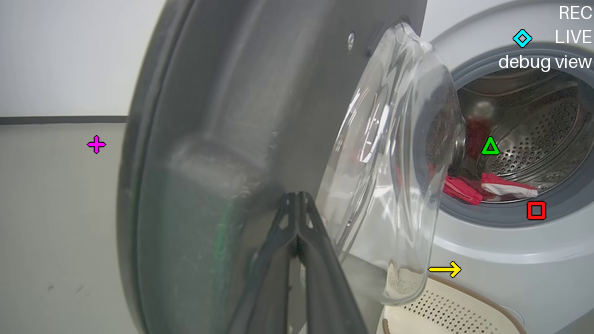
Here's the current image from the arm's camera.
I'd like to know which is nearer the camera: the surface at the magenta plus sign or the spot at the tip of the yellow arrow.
The spot at the tip of the yellow arrow
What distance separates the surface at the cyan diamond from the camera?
Around 32.8 centimetres
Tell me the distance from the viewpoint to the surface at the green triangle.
Around 69.4 centimetres
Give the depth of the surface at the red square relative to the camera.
Around 41.9 centimetres
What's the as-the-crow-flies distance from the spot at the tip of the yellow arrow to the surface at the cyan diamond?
Around 48.3 centimetres
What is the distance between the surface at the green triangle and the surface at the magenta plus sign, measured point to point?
Around 140.3 centimetres
